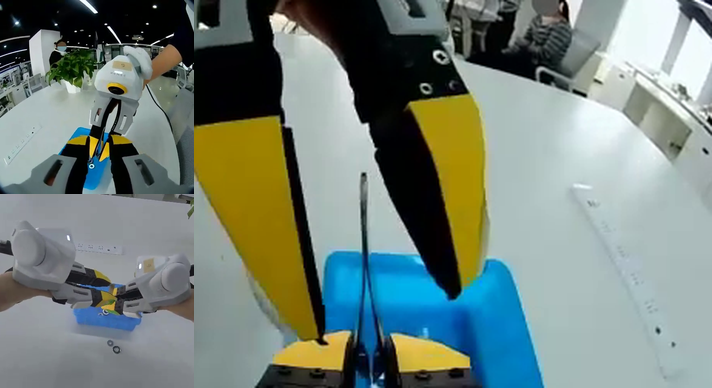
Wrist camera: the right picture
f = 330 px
What depth would a depth sensor at the camera report for the container at [503, 335], in cm? A rough figure will do. Digits only.
20
What's the camera-distance offset of the surface at [636, 270] beyond the surface at [459, 314], in cm? A rough figure will do. Digits only.
13
Depth of the surface at [205, 384] from the viewer, in cm? A rough figure will do. Digits only.
13
I want to know how far the container at [503, 335] is from the surface at [571, 78]. Report lengths in cm. A rough figure will do. Digits only.
222
How far does the camera sit from the surface at [615, 216], in cm? A rough figure will do. Digits only.
44
which of the surface at [563, 288] and the surface at [571, 78] does the camera see from farther away
surface at [571, 78]
How far is the surface at [617, 351] from where the picture was taken, in cm? A rough figure will do. Digits only.
26
